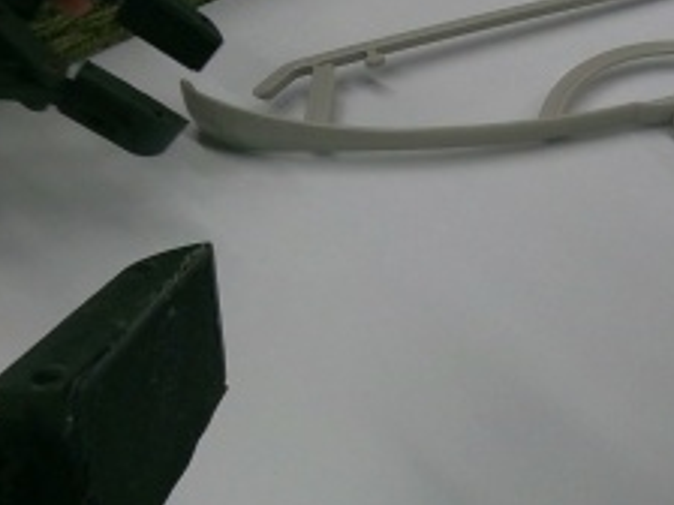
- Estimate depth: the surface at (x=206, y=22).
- Around 28.6 cm.
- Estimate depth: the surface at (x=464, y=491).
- Around 18.5 cm.
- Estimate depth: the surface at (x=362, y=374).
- Around 21.7 cm.
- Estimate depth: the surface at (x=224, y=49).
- Around 36.9 cm.
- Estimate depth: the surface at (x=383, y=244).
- Around 25.4 cm.
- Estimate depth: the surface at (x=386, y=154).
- Around 28.8 cm.
